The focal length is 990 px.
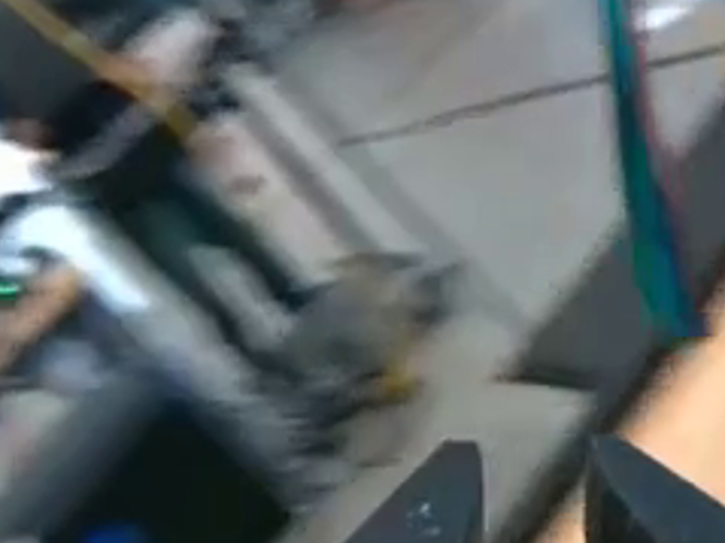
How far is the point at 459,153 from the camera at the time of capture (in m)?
4.080

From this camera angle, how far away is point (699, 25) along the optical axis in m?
3.444

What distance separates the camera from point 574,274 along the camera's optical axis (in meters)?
2.637

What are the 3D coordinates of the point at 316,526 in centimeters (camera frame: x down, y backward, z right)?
(65.6, -252.3, -11.3)

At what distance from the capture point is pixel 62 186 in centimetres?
299.5

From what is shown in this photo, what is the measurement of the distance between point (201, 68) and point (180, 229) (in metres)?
0.488

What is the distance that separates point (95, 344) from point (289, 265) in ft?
2.174

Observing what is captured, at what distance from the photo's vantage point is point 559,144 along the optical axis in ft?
11.318

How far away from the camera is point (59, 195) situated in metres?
3.048

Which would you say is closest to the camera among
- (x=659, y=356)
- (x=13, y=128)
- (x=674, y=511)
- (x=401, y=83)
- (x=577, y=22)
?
(x=674, y=511)

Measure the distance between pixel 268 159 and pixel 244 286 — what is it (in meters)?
0.579

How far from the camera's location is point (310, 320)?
3.216m

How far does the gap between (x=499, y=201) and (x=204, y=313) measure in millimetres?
1070

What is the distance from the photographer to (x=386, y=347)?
299.0cm

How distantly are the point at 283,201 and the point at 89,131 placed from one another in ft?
2.893

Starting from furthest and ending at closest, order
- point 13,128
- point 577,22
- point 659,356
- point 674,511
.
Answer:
point 577,22
point 13,128
point 659,356
point 674,511

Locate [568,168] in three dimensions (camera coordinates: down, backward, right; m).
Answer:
(-0.345, -3.262, 0.695)

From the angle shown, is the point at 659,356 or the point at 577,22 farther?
the point at 577,22

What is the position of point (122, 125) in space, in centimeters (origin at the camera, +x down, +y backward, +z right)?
(-40.8, -286.8, -66.8)

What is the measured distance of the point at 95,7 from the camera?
2780mm

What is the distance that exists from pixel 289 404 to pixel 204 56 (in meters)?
1.068

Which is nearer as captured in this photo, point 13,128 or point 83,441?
point 83,441

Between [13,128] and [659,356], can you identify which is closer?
[659,356]
